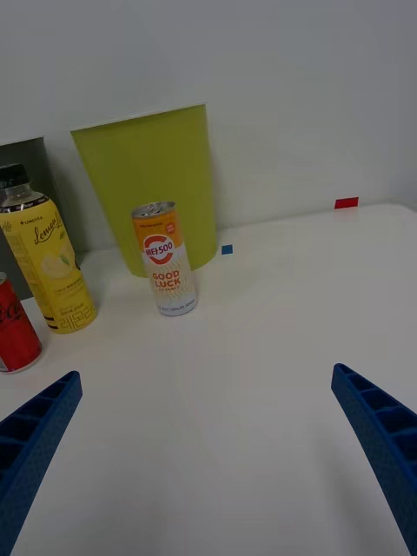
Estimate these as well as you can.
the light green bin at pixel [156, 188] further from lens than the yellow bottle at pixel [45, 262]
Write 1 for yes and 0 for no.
1
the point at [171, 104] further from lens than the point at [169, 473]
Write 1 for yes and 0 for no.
1
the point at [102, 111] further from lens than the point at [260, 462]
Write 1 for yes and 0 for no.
1
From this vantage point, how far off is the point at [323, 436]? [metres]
about 0.252 m
